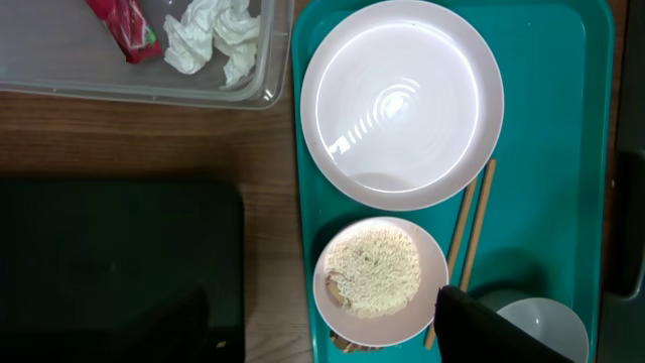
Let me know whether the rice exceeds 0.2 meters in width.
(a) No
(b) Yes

(a)

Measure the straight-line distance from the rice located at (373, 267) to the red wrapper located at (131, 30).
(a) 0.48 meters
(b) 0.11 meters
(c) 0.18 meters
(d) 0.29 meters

(d)

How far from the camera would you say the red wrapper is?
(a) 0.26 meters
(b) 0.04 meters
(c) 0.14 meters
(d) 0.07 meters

(a)

